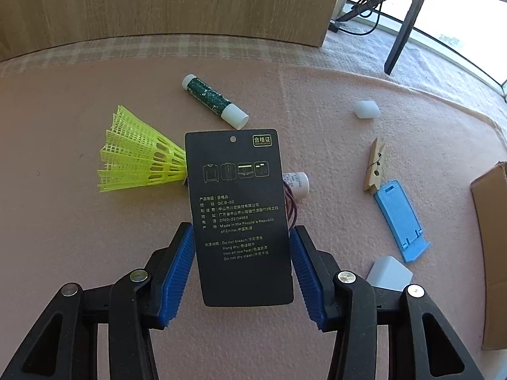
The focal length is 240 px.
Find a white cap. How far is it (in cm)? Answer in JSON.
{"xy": [233, 115], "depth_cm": 20.0}
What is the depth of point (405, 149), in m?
0.233
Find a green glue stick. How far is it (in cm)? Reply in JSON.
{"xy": [194, 85], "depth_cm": 20.7}
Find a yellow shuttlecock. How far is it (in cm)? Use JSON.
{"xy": [139, 156], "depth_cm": 13.8}
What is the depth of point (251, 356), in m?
0.128
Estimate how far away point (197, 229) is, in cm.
11.4
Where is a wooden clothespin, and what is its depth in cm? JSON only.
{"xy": [376, 156], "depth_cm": 20.6}
